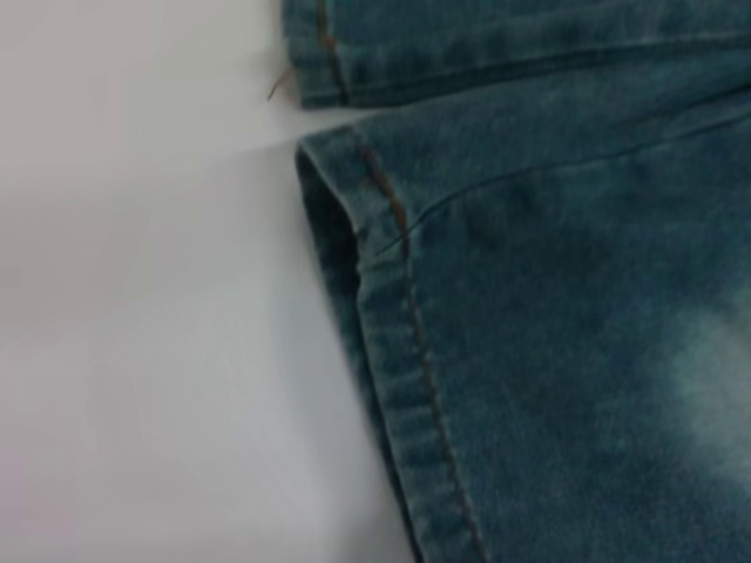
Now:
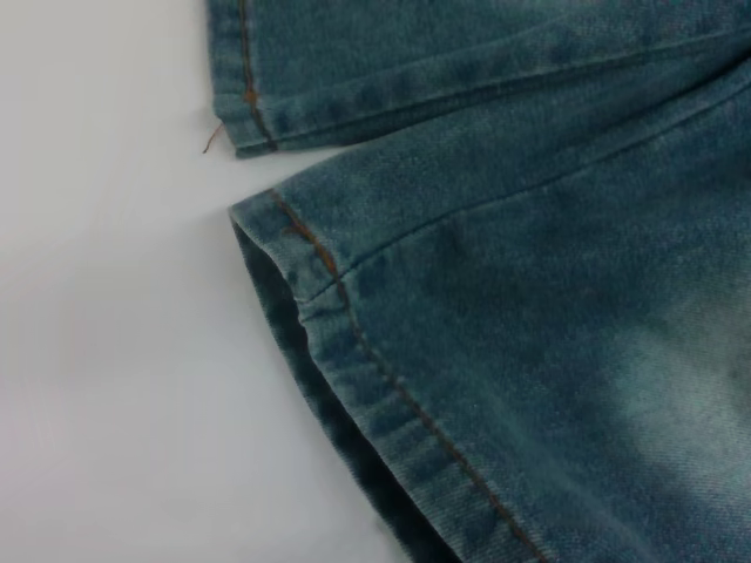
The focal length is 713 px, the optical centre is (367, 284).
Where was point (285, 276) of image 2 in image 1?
[356, 230]
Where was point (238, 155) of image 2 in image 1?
[304, 105]
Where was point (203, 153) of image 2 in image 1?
[267, 99]
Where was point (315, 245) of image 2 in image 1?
[390, 201]
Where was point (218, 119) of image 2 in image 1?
[289, 62]
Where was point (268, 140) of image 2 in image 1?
[341, 91]
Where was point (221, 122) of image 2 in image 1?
[290, 67]
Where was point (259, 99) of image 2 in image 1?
[337, 44]
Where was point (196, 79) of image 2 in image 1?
[264, 18]
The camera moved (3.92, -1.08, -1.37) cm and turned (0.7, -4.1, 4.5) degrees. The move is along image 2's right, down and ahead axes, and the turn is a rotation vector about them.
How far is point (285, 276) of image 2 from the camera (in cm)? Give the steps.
Match in image 1: (356, 230)
Lens distortion: small
Corrected for the turn = (356, 230) rotated by (-0.7, 4.1, -4.5) degrees = (403, 238)
Parallax in x = 403 - 285 = 118 px
Pixels from centre = 403 - 367 = 36 px
Depth = (focal length * move right - pixels from centre * move ahead) / parallax = (713 * 3.92 - 36 * (-1.37)) / 118 = (2794.96 - (-49.32)) / 118 = 2844.28 / 118 = 24.1 cm
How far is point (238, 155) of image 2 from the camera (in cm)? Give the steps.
Match in image 1: (304, 105)
Lens distortion: small
Corrected for the turn = (304, 105) rotated by (-0.7, 4.1, -4.5) degrees = (342, 118)
Parallax in x = 342 - 238 = 104 px
Pixels from centre = 342 - 367 = -25 px
Depth = (focal length * move right - pixels from centre * move ahead) / parallax = (713 * 3.92 - (-25) * (-1.37)) / 104 = (2794.96 - 34.25) / 104 = 2760.71 / 104 = 26.5 cm
